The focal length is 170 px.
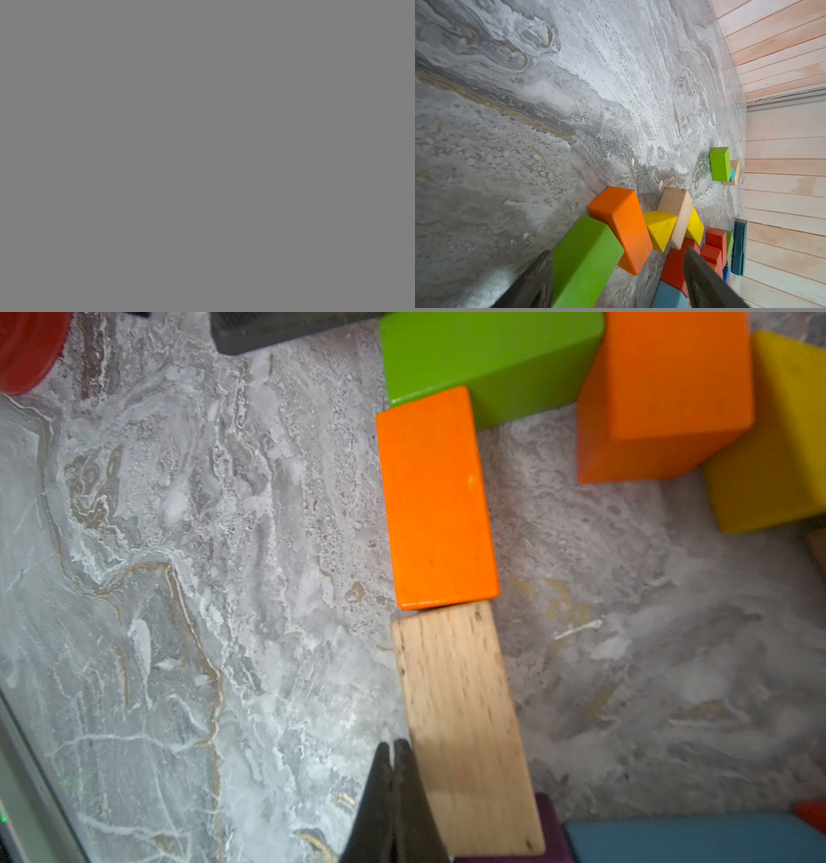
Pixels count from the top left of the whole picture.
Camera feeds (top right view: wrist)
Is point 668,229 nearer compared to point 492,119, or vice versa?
point 492,119

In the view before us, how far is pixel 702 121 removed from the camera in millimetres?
320

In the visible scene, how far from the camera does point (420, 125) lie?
7.3 centimetres

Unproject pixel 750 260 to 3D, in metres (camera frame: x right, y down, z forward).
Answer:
(0.513, 0.395, 0.676)

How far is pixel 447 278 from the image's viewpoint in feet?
0.254

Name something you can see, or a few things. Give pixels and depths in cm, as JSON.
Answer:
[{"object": "green block", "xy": [586, 261], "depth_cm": 9.9}]

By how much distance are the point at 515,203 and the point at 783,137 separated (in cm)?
88.8

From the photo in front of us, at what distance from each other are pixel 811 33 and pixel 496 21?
0.645m

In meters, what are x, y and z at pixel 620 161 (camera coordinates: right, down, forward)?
(-0.001, 0.007, 0.162)

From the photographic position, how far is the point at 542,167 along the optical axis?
109 mm

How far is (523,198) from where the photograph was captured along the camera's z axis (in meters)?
0.101

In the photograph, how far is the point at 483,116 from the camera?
8.8 centimetres

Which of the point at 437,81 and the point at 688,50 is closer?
the point at 437,81

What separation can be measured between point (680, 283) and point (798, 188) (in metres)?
0.704

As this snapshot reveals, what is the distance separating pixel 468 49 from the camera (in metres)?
0.084

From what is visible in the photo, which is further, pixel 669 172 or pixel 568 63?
pixel 669 172

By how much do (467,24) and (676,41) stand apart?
240 millimetres

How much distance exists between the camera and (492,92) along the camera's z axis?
9.1 cm
